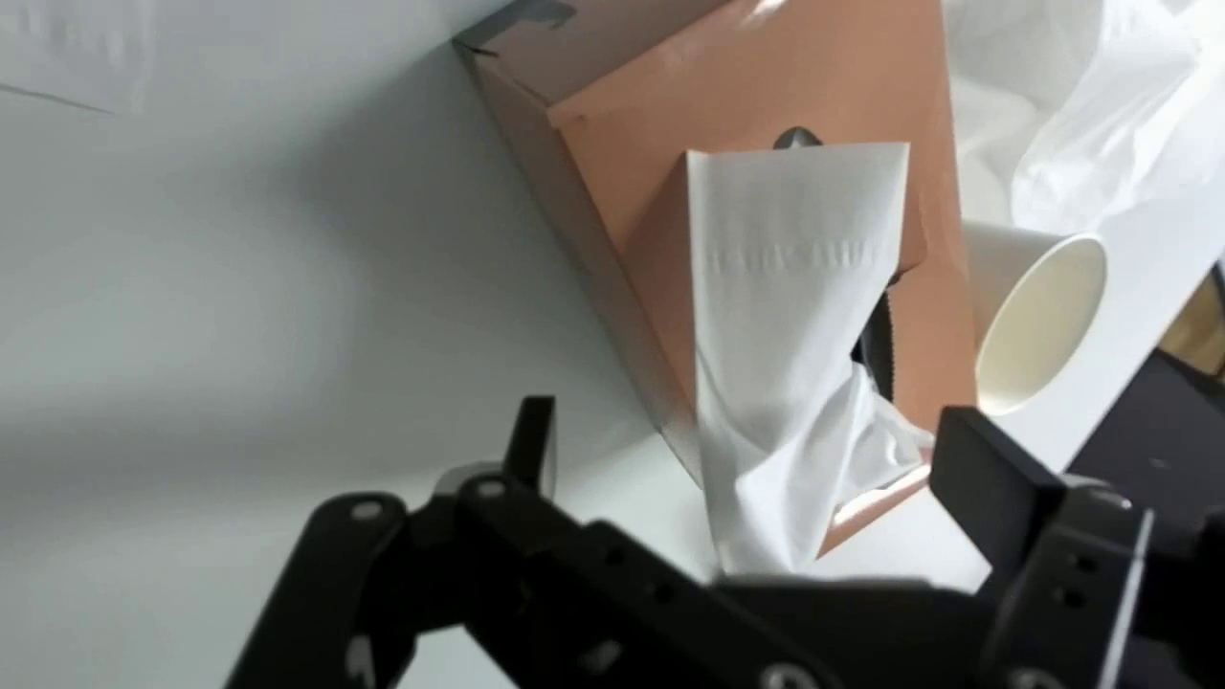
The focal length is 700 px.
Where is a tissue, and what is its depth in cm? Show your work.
Pixel: (794, 286)
Endpoints: (803, 145), (814, 558)
Size in pixels = sqrt((814 - 803)^2 + (558 - 145)^2) = 413 px
Actual size: about 11.4 cm
Distance = focal length * actual size / size in pixels = 700 * 11.4 / 413 = 19.3 cm
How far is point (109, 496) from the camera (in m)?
0.292
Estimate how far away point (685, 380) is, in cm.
22.2
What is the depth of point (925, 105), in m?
0.208
